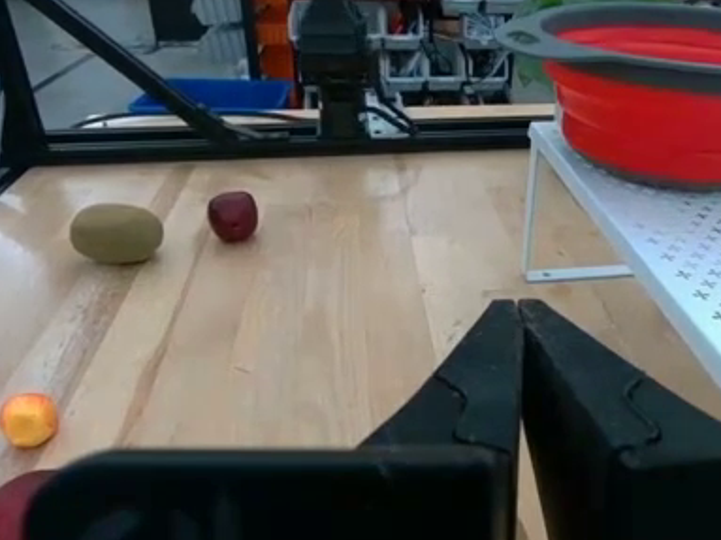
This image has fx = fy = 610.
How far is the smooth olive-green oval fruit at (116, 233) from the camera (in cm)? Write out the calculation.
Physical span ≈ 5.1 cm
Endpoints: (116, 204), (116, 264)
Span in the image = 264 - 204 = 60 px
Distance from the camera = focal length * physical span / span in the image = 610 * 5.1 / 60 = 51.9 cm
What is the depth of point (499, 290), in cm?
50.4
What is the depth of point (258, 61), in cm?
279.0
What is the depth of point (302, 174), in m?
0.705
